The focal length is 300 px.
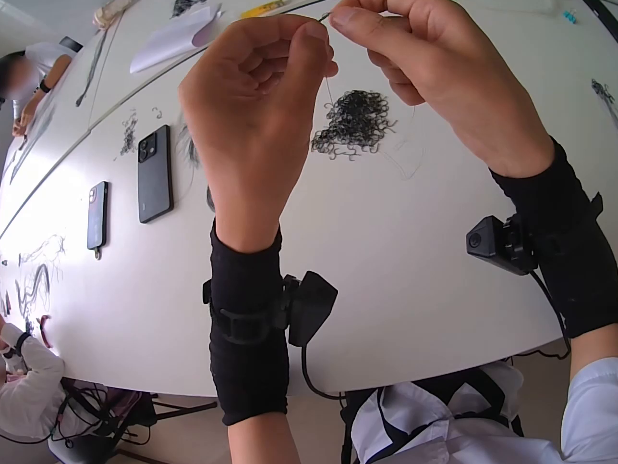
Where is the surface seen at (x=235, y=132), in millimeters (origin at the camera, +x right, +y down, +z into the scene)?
(-36, -49, 136)

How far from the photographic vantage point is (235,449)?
0.22m

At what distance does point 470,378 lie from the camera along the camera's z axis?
39.2 cm

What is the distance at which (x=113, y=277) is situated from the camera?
1.489ft

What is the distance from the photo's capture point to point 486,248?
7.44 inches

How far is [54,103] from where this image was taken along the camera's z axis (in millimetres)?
715

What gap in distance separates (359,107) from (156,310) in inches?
16.98

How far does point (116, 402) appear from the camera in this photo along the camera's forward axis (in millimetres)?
720

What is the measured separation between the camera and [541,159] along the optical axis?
11.8cm

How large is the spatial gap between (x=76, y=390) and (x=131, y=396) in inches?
8.21

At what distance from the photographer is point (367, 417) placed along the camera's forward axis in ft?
1.42

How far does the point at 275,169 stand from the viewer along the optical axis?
14.7 cm

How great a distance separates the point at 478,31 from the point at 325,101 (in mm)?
274

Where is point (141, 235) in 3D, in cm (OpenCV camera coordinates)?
(-28.2, 0.1, 43.8)

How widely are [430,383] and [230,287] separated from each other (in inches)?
15.22

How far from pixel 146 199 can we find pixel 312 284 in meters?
0.36

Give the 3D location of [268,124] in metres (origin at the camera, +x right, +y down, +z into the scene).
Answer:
(-0.020, -0.052, 0.136)

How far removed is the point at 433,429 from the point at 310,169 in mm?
400
